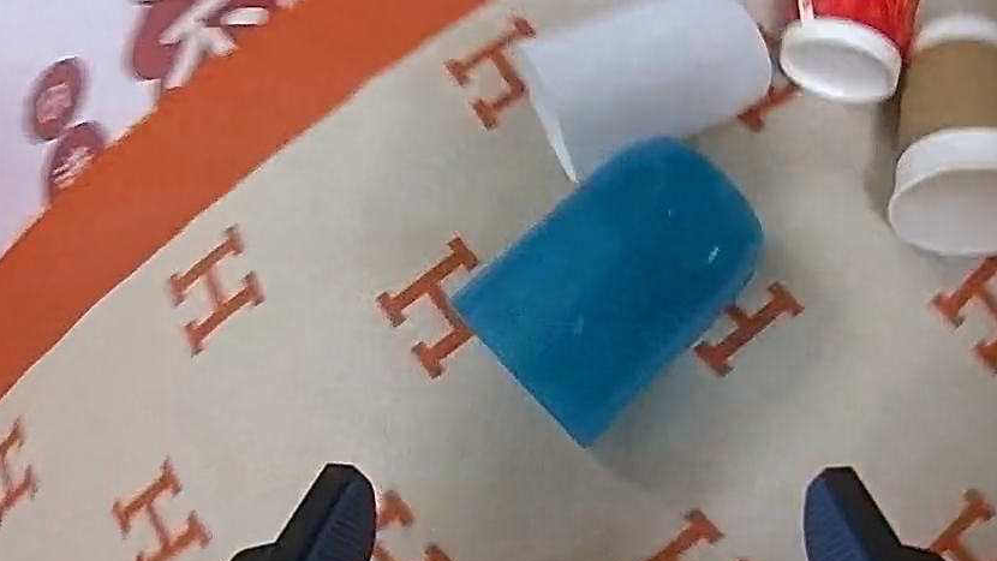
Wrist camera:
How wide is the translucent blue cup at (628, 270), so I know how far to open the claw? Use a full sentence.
The estimated width of the translucent blue cup at (628, 270) is 7.1 cm.
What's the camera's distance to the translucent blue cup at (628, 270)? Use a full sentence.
The range from the camera to the translucent blue cup at (628, 270) is 25.9 cm.
